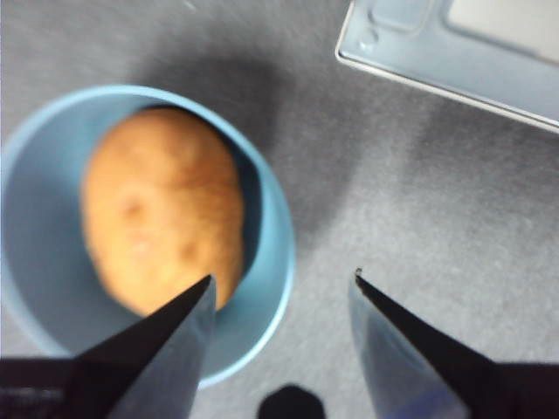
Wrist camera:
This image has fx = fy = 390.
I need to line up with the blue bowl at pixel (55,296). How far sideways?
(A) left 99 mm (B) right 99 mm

A

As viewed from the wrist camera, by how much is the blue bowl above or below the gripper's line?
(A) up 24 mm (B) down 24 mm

B

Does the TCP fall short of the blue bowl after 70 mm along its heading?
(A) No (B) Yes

A

